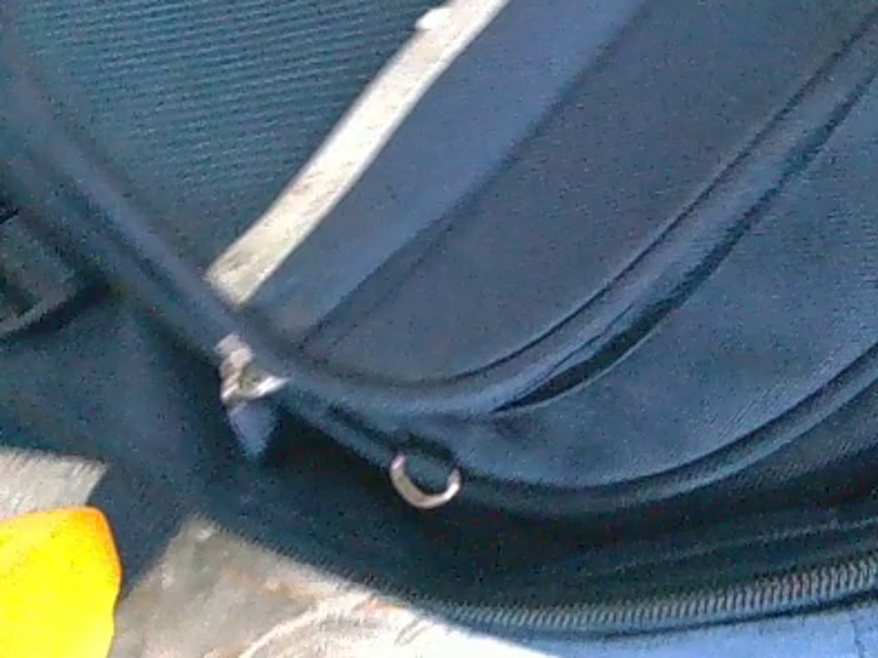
**Nudging the dark buckle so it sits nearer the image's vertical centre line means moving it which way, left or right?**
right

**If the camera image were accidentally flipped horizontally once, which side of the gripper would the dark buckle be on, left or right?**
right

